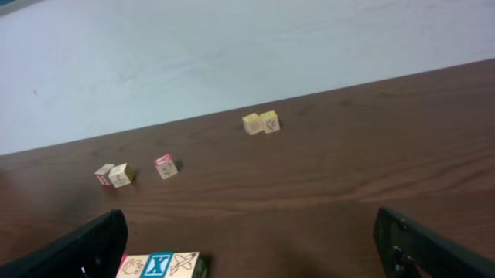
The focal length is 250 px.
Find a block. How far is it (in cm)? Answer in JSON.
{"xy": [268, 116], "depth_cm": 47.5}
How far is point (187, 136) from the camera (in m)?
0.569
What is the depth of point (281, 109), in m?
0.556
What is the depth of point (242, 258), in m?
0.276
